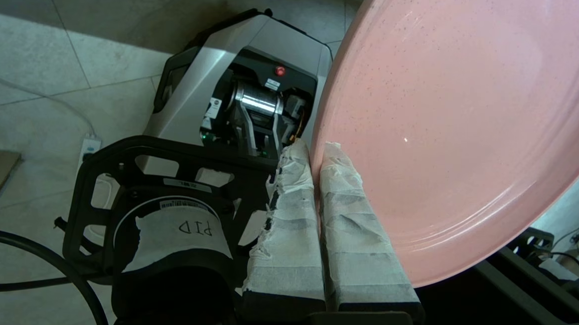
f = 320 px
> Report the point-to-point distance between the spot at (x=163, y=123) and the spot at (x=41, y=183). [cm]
57.7
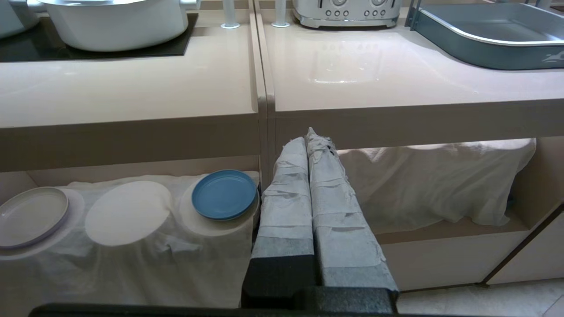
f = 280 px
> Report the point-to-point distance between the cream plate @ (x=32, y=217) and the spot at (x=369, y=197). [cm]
97.9
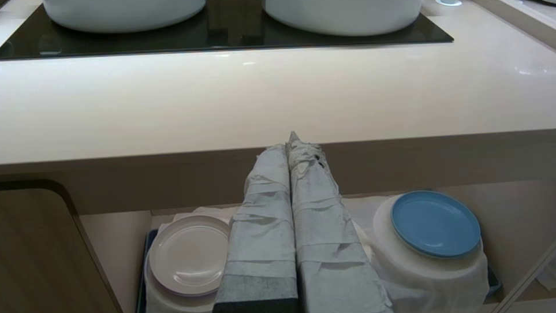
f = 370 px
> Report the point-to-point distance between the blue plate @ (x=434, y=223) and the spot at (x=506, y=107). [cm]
42.7
